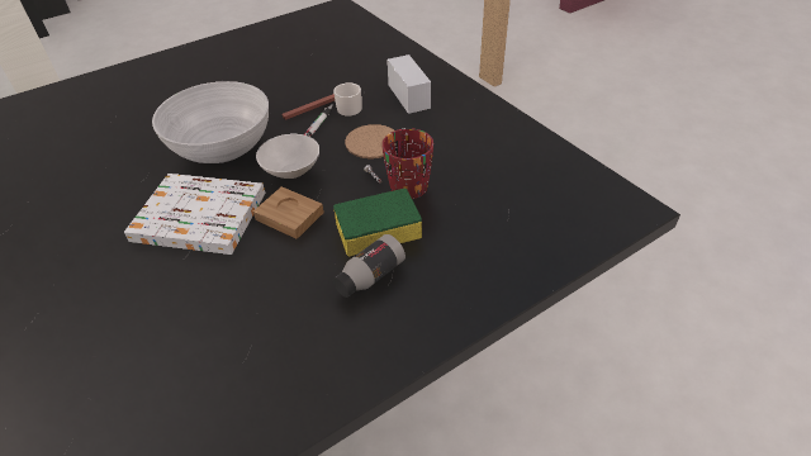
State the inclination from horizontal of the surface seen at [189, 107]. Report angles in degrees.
67
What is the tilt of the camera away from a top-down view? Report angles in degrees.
45
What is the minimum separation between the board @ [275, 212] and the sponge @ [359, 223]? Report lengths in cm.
3
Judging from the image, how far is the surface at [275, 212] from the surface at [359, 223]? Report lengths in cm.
14
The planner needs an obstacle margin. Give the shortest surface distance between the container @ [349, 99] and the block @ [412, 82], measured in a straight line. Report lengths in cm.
7
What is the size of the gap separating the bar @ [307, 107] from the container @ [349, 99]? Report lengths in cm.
2
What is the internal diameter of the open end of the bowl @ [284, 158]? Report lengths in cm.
10
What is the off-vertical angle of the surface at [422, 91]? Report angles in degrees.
0
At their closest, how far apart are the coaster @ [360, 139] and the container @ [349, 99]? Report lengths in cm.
4
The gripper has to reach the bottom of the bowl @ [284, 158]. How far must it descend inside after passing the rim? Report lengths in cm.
4
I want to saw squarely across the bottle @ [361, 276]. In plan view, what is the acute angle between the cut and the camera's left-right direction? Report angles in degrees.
46
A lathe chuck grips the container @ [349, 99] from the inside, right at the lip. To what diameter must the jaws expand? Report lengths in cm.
4
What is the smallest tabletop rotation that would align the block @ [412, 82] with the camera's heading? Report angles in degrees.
19
